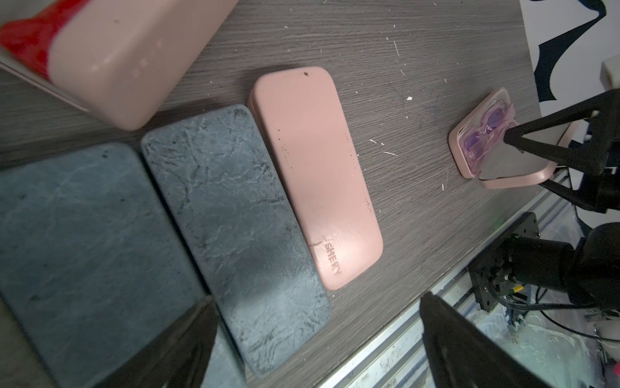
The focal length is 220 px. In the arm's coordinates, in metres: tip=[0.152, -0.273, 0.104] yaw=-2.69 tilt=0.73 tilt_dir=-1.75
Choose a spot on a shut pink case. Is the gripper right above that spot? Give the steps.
Shut pink case: pixel (315, 174)
Going straight down, the gripper lands at: (276, 277)
Error right in the picture ≈ 0.029 m
Error up in the picture ≈ 0.066 m
Picture right, in the arm's axes = (cos(yaw), sin(yaw)) = (cos(-2.69), sin(-2.69)) = (-0.900, -0.436)
Picture up, in the arm's axes = (-sin(yaw), cos(yaw)) = (0.436, -0.900)
Move = error right × picture right + error up × picture up = 0.029 × (-0.900, -0.436) + 0.066 × (0.436, -0.900) = (0.003, -0.072) m
New position = tip + move = (0.152, -0.273) + (0.003, -0.072) = (0.155, -0.345) m
Distance to move = √(0.003² + (-0.072)²) = 0.072 m
Lined up (within 0.02 m)? 0.072 ≥ 0.02, so no
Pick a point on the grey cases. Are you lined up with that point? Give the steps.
Grey cases: pixel (234, 218)
Going straight down, the gripper lands at: (276, 277)
Error right in the picture ≈ -0.028 m
Error up in the picture ≈ 0.037 m
Picture right, in the arm's axes = (cos(yaw), sin(yaw)) = (cos(-2.69), sin(-2.69)) = (-0.900, -0.436)
Picture up, in the arm's axes = (-sin(yaw), cos(yaw)) = (0.436, -0.900)
Move = error right × picture right + error up × picture up = -0.028 × (-0.900, -0.436) + 0.037 × (0.436, -0.900) = (0.041, -0.021) m
New position = tip + move = (0.152, -0.273) + (0.041, -0.021) = (0.193, -0.294) m
Distance to move = √(0.041² + (-0.021)²) = 0.046 m
Lined up (within 0.02 m)? 0.046 ≥ 0.02, so no
